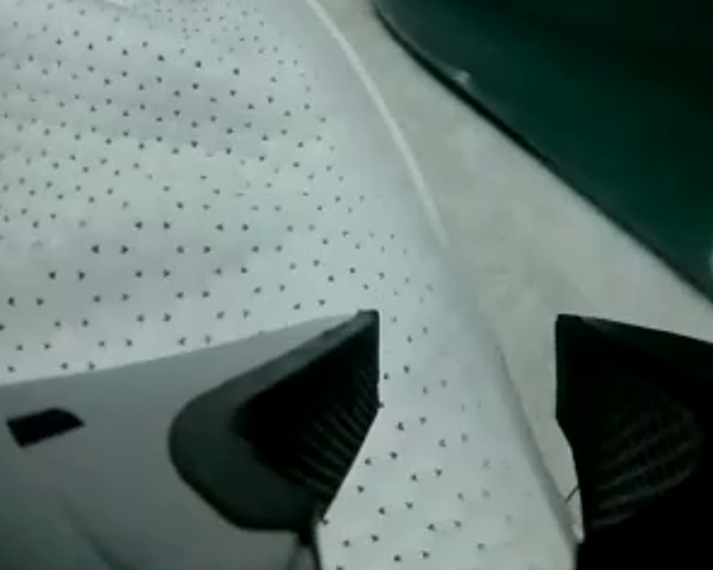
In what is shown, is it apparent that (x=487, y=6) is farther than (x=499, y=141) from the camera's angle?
No

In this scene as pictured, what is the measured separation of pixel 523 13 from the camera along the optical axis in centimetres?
18.1

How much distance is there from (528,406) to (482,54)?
26.9cm

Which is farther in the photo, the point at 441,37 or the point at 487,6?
the point at 441,37

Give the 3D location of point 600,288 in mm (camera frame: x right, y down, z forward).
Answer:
(188, 15, 256)

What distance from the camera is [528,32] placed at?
19.1cm

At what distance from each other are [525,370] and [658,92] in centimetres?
20.2

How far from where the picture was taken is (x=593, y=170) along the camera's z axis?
0.243 meters

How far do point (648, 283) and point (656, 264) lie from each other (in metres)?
0.024

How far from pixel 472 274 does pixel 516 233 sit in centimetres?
5.3

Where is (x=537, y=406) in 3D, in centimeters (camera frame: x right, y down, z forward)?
(11.2, 8.6, 23.0)

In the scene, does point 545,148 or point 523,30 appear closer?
point 523,30

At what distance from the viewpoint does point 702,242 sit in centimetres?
20.7

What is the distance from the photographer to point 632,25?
130mm

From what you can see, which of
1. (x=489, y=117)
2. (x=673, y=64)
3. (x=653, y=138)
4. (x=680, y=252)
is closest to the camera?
(x=673, y=64)

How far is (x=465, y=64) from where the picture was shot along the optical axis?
0.266 m

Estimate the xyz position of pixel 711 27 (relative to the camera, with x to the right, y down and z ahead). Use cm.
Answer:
(17.8, -11.7, 9.5)

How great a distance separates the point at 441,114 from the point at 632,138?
0.167 meters

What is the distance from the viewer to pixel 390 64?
1.006 feet

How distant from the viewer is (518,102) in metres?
0.252

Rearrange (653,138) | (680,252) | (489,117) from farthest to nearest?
1. (489,117)
2. (680,252)
3. (653,138)

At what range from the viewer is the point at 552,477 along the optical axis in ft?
0.707

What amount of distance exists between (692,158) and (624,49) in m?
0.088
